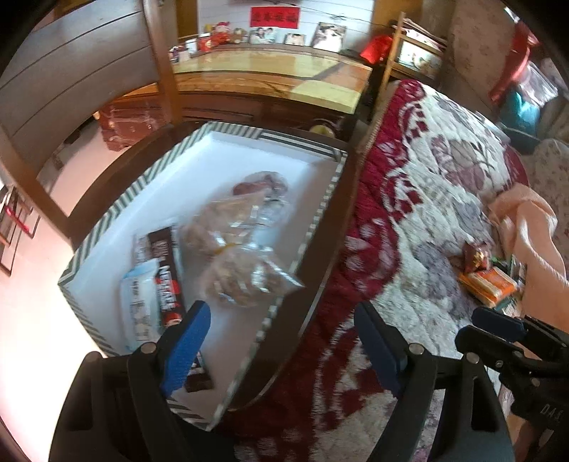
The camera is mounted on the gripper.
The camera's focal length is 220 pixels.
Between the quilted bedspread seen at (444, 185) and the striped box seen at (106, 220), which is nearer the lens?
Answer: the striped box
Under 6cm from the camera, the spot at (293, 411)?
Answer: nope
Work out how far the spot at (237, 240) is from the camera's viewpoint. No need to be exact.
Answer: approximately 16cm
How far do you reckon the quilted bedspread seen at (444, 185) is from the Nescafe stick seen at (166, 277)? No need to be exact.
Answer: approximately 46cm
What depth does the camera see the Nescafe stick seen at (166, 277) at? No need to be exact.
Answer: approximately 17cm
